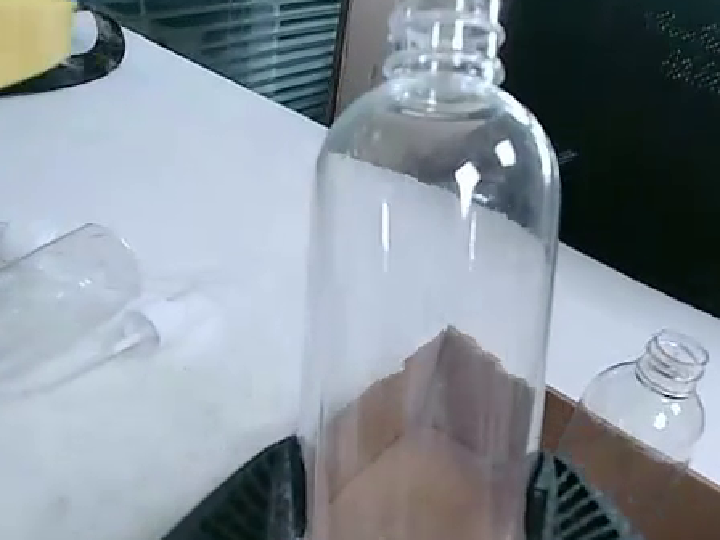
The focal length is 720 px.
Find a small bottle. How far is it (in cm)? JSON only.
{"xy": [635, 429], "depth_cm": 23.8}
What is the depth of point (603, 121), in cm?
63.8
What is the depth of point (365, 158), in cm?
12.1
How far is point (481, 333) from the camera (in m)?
0.123
